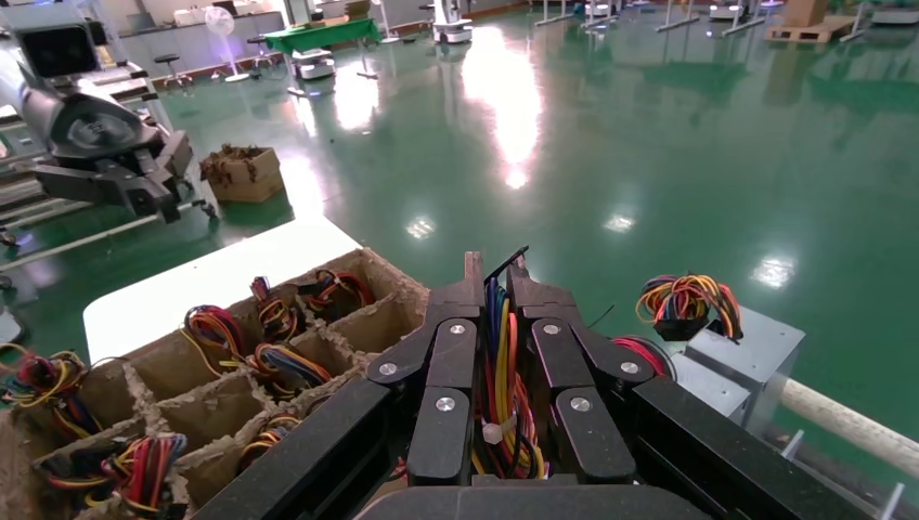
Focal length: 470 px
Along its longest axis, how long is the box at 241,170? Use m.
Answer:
0.51
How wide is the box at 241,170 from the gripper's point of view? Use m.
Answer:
0.36
